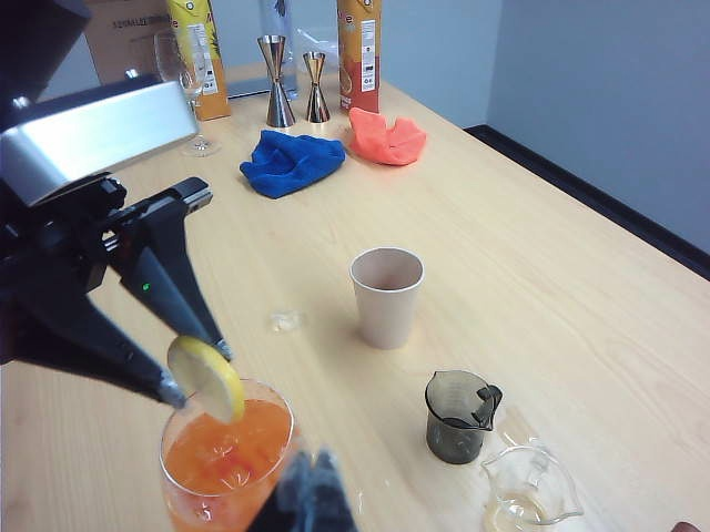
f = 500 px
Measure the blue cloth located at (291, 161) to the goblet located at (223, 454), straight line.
64.6 centimetres.
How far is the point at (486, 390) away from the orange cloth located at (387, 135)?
60.4 centimetres.
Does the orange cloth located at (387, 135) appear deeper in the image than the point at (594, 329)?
Yep.
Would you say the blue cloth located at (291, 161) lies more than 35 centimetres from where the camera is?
Yep.
